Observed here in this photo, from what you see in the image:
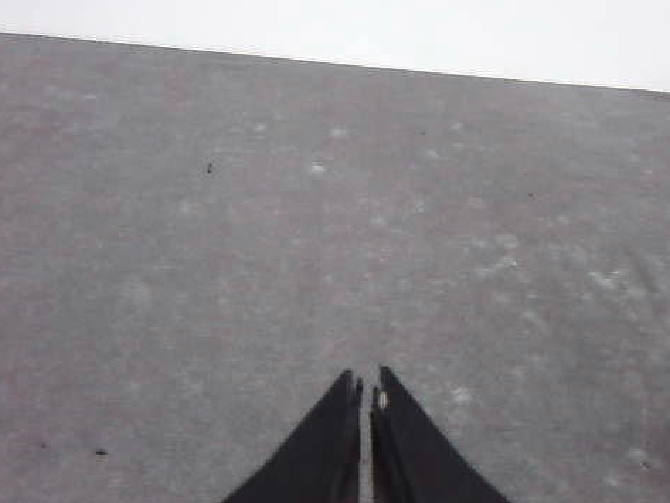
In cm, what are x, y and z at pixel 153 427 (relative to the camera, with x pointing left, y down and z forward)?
(7.3, 7.1, 26.8)

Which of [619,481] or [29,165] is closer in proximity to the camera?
[619,481]

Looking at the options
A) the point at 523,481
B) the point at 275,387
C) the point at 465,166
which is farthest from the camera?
the point at 465,166

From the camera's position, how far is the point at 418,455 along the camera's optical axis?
0.093m

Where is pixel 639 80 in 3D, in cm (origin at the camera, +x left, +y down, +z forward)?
(-34.3, -19.3, 71.0)

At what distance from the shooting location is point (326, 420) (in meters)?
0.105

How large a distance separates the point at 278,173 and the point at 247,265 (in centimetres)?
12.0

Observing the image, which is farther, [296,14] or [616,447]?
[296,14]

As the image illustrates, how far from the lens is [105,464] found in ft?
0.826

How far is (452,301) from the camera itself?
356 mm

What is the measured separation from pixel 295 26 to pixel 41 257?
1.367 feet

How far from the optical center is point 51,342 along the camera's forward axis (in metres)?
0.305

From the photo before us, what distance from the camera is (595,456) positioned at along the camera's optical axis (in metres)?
0.271

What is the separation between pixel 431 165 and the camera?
1.662 feet

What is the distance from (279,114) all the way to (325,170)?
0.114 metres

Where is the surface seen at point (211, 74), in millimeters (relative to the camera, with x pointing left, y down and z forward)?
(122, -176, 641)

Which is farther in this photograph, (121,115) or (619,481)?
(121,115)

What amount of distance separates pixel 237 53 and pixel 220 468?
537mm

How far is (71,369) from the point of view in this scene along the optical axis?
0.291m

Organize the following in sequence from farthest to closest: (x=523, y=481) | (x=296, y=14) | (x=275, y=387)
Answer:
(x=296, y=14) → (x=275, y=387) → (x=523, y=481)

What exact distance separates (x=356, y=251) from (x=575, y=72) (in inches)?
17.80

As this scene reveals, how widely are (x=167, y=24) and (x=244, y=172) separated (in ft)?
0.981

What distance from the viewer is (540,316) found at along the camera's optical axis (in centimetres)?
35.1
